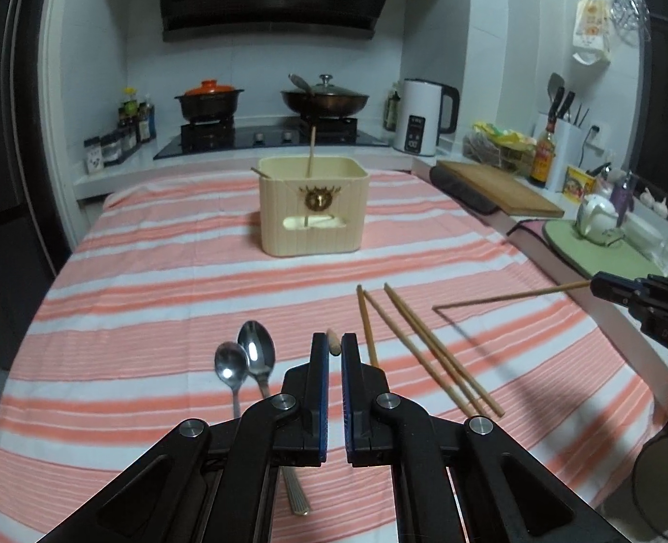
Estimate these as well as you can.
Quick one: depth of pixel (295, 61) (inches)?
41 inches.
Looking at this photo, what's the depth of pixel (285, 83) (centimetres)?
Maybe 111 centimetres.
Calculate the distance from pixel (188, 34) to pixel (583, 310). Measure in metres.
The distance is about 1.53 metres.
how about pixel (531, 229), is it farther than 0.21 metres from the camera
yes
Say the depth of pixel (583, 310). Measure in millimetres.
Roughly 363 millimetres.
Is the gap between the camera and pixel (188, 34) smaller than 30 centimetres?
no
